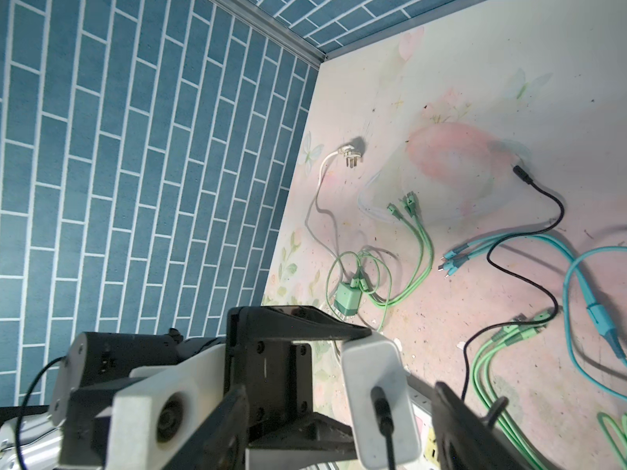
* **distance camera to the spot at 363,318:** 44.7cm
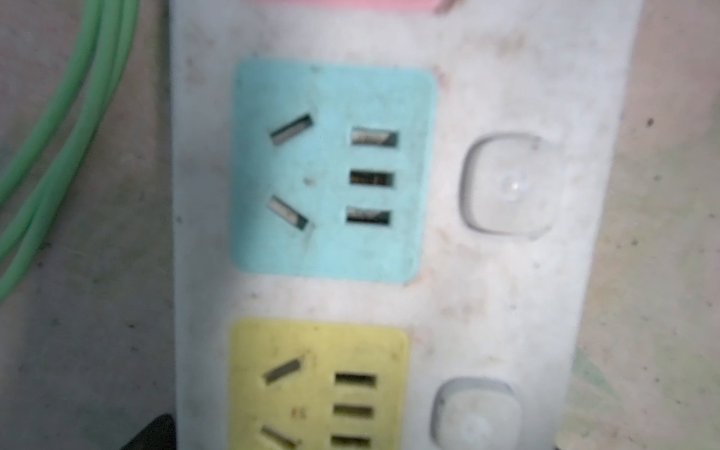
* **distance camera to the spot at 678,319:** 9.8cm
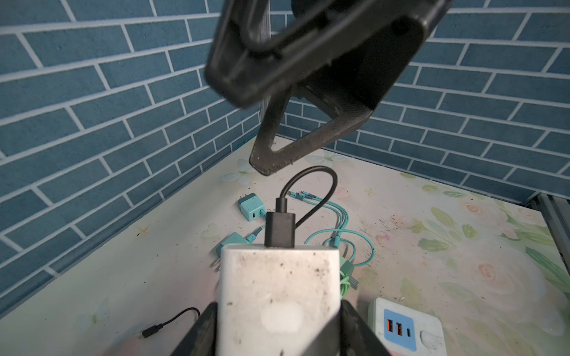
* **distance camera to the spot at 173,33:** 38.7cm
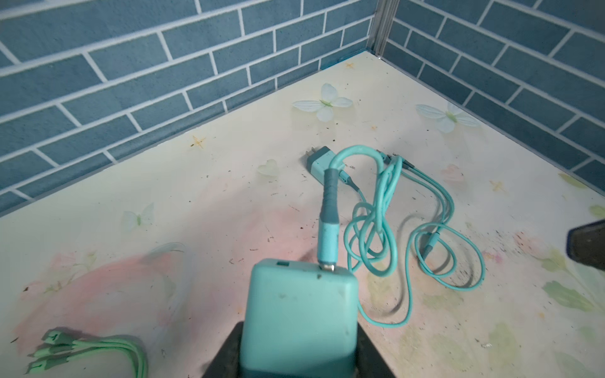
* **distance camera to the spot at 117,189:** 31.9cm
